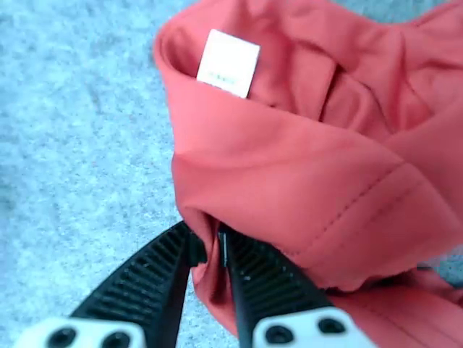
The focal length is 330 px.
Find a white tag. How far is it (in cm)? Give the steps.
Pixel: (228, 61)
Opposite edges: (202, 54), (253, 72)
Size in the image = sqrt((253 - 202)^2 + (72 - 54)^2) = 54 px
Physical size ≈ 1.7 cm
Depth = focal length * physical size / size in the image = 330 * 1.7 / 54 = 10.4 cm
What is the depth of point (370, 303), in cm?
11.5
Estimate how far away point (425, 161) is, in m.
0.10
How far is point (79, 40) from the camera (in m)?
0.12
